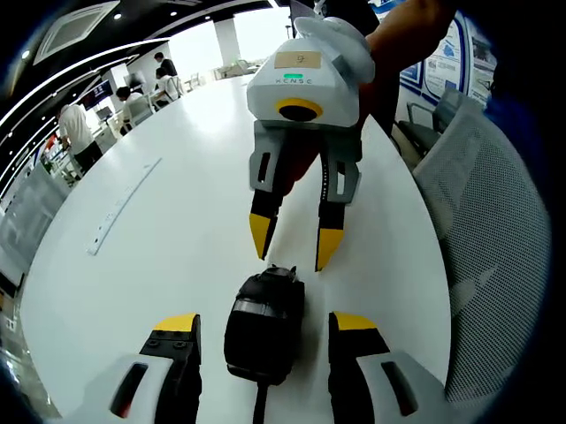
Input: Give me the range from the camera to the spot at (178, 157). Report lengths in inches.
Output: I'd estimate 15.2 in.
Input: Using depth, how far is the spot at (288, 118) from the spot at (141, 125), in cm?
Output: Approximately 111.2 cm.
